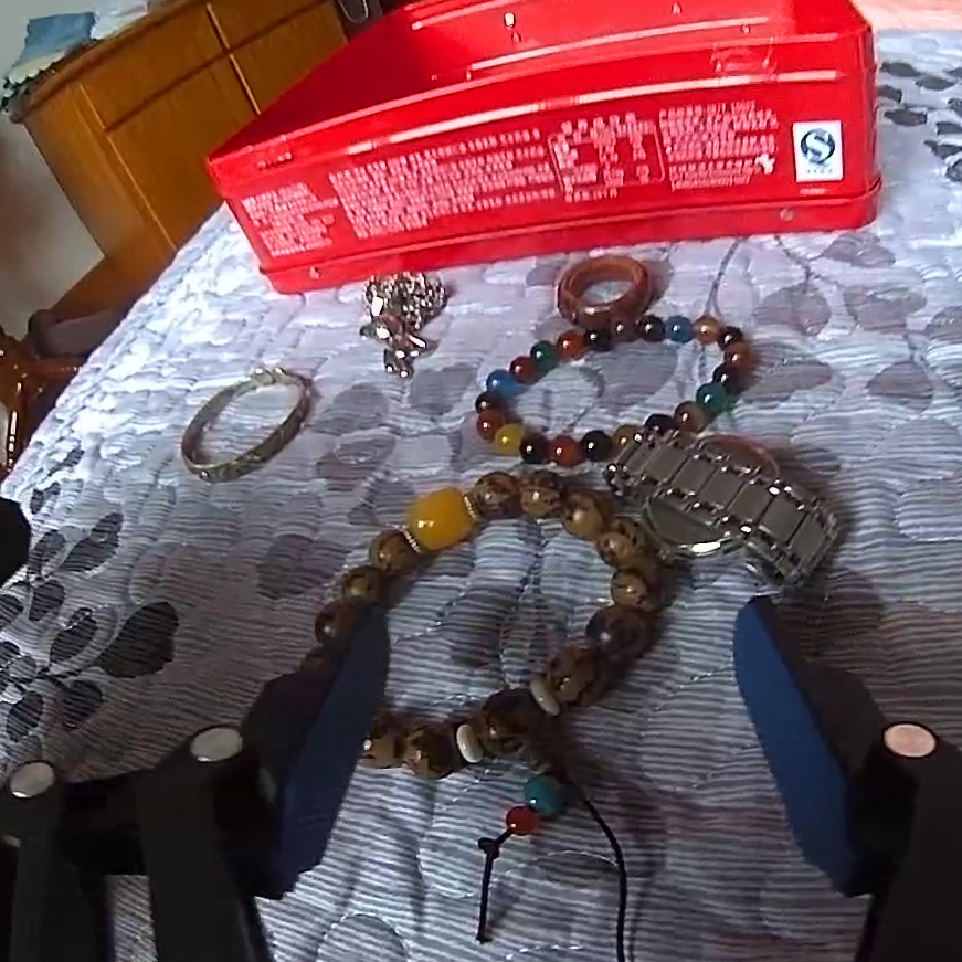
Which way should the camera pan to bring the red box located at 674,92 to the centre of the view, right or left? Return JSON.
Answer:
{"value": "right"}
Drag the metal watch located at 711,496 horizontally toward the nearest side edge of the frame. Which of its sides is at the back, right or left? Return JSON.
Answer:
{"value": "left"}
